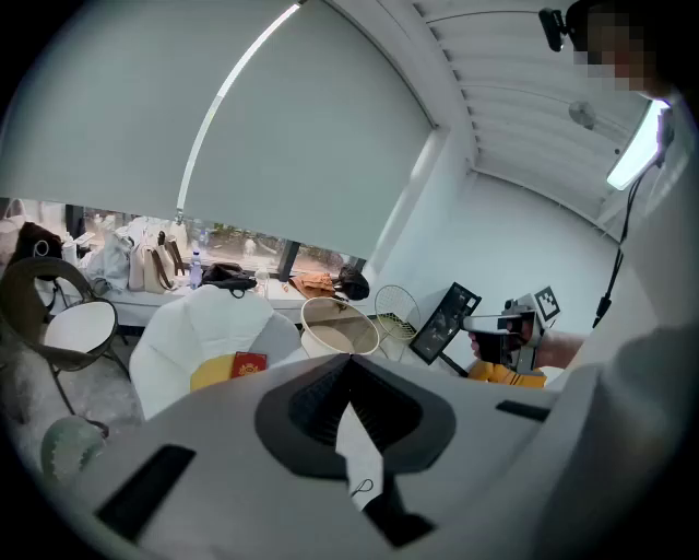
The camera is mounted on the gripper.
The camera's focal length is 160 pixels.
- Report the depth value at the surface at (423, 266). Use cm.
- 246.5 cm.
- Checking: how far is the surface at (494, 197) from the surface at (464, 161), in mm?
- 685 mm.
